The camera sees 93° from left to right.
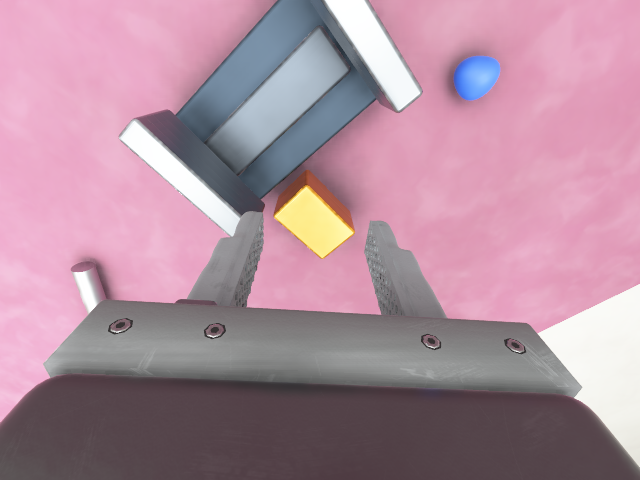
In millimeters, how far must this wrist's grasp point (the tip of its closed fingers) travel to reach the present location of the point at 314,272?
167

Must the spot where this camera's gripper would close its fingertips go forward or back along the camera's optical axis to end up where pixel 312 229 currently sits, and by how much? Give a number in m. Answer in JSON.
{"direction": "forward", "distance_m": 0.086}

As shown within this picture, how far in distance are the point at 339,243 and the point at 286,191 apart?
66 mm

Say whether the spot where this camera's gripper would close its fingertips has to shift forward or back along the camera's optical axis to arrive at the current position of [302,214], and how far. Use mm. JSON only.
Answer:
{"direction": "forward", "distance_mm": 79}

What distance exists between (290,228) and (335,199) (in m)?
0.053

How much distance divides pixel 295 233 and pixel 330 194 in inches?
1.96

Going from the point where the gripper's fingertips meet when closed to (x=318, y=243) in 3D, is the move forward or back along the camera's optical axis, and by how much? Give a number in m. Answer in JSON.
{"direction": "forward", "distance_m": 0.093}

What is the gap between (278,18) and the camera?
7.81 inches

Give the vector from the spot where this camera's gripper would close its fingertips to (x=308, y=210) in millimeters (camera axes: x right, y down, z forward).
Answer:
(-7, -19, 78)

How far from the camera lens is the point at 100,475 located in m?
0.043

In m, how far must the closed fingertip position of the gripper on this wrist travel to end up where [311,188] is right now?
0.079

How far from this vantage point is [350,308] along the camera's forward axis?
352mm

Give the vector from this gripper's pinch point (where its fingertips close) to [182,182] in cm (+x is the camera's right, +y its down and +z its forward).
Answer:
(-8.2, -3.1, 2.1)

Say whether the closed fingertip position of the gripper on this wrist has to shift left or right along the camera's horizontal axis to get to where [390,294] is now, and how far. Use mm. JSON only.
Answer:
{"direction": "right", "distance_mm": 29}

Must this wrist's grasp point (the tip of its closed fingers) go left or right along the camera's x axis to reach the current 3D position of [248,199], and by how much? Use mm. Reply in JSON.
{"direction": "left", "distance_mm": 50}

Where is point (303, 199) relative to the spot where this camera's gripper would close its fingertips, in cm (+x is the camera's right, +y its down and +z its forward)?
(-1.1, -2.8, 7.3)

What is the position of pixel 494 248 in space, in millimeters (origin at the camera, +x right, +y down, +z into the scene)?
(182, 9, 316)

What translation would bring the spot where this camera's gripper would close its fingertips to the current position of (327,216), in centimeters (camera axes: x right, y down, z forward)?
(0.8, -1.5, 8.1)

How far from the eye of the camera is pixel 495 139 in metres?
0.261

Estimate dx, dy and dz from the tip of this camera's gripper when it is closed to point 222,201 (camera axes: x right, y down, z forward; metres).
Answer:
(-0.060, -0.020, 0.028)
